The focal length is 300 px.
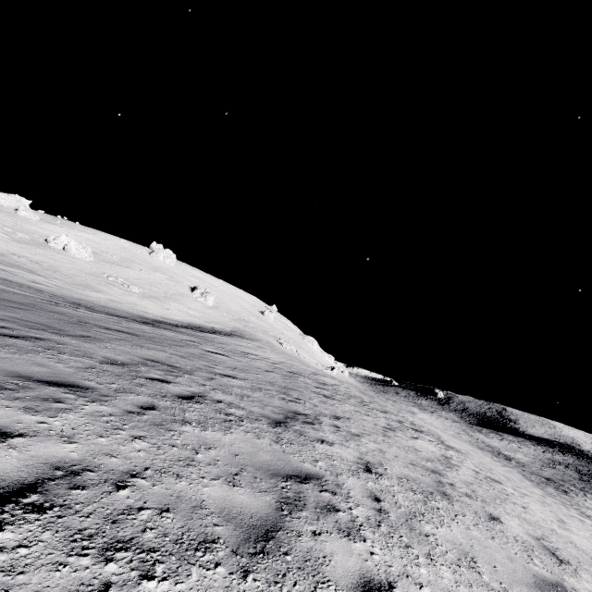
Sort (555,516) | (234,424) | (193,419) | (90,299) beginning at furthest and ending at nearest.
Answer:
(90,299) > (555,516) > (234,424) > (193,419)

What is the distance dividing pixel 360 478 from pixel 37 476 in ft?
16.0

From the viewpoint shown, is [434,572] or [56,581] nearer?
[56,581]

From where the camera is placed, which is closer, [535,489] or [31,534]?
[31,534]

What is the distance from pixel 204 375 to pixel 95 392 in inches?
178

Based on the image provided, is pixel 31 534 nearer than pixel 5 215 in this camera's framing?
Yes

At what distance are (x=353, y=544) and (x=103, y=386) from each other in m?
4.74

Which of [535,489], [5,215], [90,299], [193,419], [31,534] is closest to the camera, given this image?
[31,534]

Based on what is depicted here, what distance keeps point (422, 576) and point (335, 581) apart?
135 centimetres

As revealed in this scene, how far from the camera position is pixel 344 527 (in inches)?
143

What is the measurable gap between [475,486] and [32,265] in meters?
47.4

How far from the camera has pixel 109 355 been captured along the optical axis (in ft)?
24.9

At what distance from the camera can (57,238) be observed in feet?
164

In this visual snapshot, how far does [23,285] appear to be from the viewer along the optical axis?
74.8 ft

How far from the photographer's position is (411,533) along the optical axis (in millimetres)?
4242

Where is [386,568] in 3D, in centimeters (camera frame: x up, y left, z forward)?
(-295, -98, 320)

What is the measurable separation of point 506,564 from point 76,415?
22.1 ft

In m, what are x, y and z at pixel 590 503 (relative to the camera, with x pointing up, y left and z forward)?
(-20.28, -28.77, 28.91)

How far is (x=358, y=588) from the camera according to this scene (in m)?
2.73

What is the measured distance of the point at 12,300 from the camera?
41.8 feet

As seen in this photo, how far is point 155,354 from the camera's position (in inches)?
386

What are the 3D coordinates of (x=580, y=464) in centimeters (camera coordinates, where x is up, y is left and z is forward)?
(-3122, -5261, 5475)

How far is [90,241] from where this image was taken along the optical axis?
6350 centimetres
